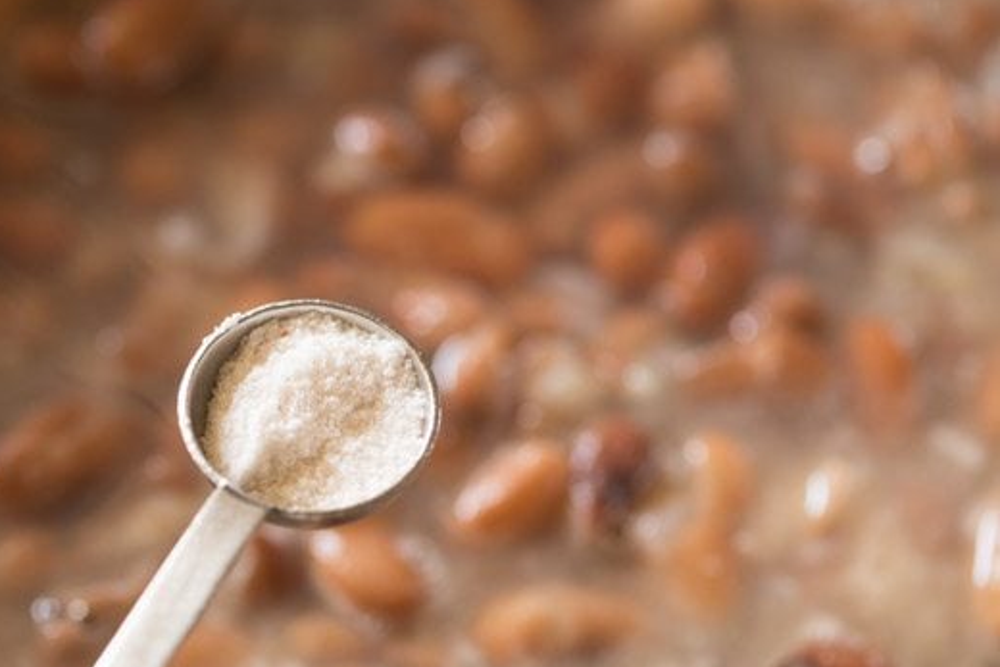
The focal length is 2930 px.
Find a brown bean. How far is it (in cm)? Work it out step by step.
Position in the image: (439, 233)
Edge pixels: (347, 218), (529, 250)
Apparent span = √((529 − 347)² + (250 − 218)²) = 185 px
Actual span ≈ 1.7 cm
Depth = focal length × actual span / apparent span = 2930 × 1.7 / 185 = 26.9 cm
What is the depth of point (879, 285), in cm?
27.6
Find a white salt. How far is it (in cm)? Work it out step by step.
Position in the image: (318, 414)
Edge pixels: (204, 431), (429, 396)
Apparent span = √((429 − 204)² + (431 − 396)²) = 228 px
Actual span ≈ 1.7 cm
Depth = focal length × actual span / apparent span = 2930 × 1.7 / 228 = 21.8 cm
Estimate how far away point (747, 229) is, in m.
0.28
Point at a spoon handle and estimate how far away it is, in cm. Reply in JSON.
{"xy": [172, 602], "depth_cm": 20.4}
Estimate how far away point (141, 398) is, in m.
0.27
